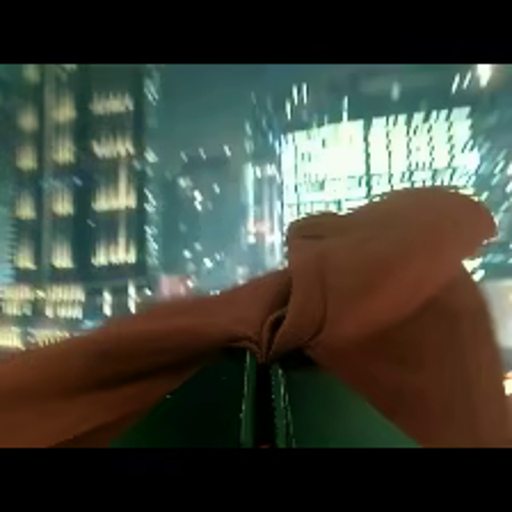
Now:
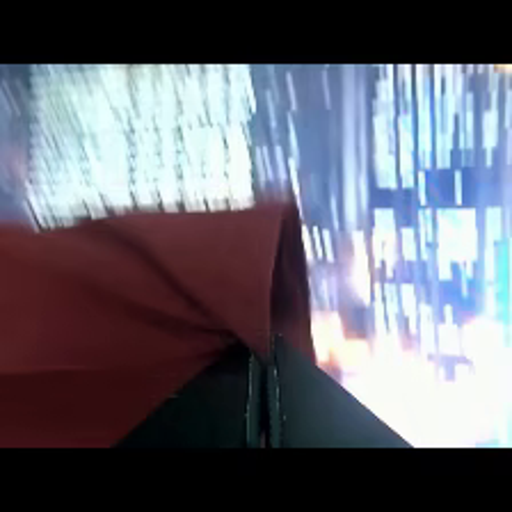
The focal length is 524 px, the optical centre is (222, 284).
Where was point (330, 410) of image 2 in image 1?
on the gripper
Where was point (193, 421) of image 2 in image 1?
on the gripper
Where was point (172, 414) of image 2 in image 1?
on the gripper
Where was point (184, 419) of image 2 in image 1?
on the gripper
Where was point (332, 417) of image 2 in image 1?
on the gripper
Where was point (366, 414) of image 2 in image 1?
on the gripper
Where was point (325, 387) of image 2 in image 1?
on the gripper
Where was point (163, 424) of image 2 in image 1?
on the gripper
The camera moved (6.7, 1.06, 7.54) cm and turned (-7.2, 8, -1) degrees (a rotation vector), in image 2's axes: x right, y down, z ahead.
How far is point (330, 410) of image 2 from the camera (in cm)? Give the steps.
In image 1: it moves with the camera, so can't triangulate
Depth ≈ 11.8 cm
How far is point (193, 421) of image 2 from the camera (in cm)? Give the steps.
In image 1: it moves with the camera, so can't triangulate
Depth ≈ 11.1 cm
